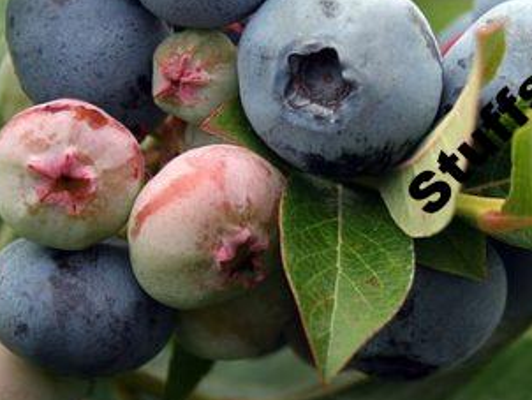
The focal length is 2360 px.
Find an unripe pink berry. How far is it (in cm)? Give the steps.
Location: (206, 226)
Opposite edges: (154, 298), (259, 157)
Size in the image = √((259 - 154)² + (298 - 157)²) = 176 px
Actual size ≈ 1.3 cm
Depth = focal length × actual size / size in the image = 2360 × 1.3 / 176 = 17.4 cm
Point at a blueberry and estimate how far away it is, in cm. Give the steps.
Location: (339, 74)
Opposite edges: (258, 11), (420, 138)
Size in the image = √((420 - 258)² + (138 - 11)²) = 206 px
Actual size ≈ 1.6 cm
Depth = focal length × actual size / size in the image = 2360 × 1.6 / 206 = 18.3 cm
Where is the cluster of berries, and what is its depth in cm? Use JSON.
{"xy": [205, 194], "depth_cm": 17.7}
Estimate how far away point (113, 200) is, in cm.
18.2
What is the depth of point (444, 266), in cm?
18.2
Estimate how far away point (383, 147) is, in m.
0.179
